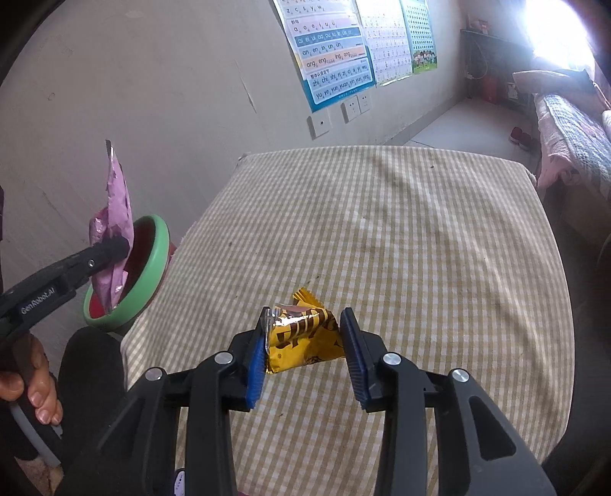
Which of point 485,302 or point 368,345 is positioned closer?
point 368,345

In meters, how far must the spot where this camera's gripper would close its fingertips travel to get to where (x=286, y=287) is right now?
0.118

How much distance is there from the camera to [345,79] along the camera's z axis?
27.22 inches

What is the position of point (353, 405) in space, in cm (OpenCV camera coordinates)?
(3.9, 11.9, 15.9)

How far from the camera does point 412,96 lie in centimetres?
98.6

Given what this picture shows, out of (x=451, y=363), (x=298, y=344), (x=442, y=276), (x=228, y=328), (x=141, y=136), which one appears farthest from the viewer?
(x=141, y=136)

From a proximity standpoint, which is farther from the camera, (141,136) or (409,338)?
(141,136)

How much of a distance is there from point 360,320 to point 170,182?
580 millimetres

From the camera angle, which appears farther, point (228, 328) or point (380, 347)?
point (228, 328)

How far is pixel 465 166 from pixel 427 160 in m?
0.064

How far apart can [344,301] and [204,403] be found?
0.177 metres

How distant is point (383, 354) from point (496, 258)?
208 millimetres

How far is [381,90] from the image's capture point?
2.726ft

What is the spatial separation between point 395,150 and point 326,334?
339mm

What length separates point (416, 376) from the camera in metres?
0.064

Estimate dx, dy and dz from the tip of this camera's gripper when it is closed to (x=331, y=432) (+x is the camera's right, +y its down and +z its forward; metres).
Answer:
(0.020, 0.105, 0.020)

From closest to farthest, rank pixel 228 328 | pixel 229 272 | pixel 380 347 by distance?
1. pixel 380 347
2. pixel 228 328
3. pixel 229 272

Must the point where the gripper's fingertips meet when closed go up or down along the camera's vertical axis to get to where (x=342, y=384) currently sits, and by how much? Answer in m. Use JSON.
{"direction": "down", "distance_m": 0.069}

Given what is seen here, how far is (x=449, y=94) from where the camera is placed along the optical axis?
1.238 m

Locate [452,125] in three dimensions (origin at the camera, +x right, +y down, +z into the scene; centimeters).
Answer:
(98.6, -88.4, 116.7)

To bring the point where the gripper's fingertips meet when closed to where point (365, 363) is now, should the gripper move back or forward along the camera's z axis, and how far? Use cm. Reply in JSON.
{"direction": "back", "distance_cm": 5.4}

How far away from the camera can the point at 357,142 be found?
913mm

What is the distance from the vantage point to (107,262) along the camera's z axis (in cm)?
12.6

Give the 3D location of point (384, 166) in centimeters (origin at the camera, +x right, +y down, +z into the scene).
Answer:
(11.8, -13.5, 32.0)

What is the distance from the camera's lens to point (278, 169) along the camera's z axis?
395 millimetres

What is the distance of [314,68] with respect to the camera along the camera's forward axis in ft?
1.960

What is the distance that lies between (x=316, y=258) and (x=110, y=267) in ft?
0.667
